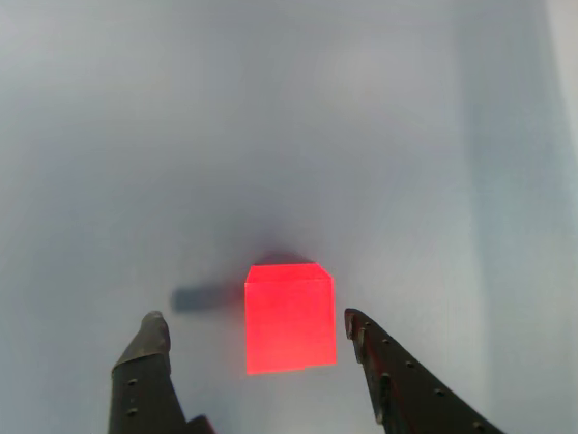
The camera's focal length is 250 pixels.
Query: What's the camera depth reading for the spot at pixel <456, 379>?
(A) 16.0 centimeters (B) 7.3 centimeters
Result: (A) 16.0 centimeters
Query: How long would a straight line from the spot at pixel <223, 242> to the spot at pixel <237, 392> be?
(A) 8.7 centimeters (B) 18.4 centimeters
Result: (A) 8.7 centimeters
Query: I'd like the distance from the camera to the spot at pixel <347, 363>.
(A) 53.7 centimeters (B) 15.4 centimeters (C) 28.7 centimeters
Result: (B) 15.4 centimeters
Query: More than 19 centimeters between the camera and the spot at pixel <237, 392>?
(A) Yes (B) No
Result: (B) No
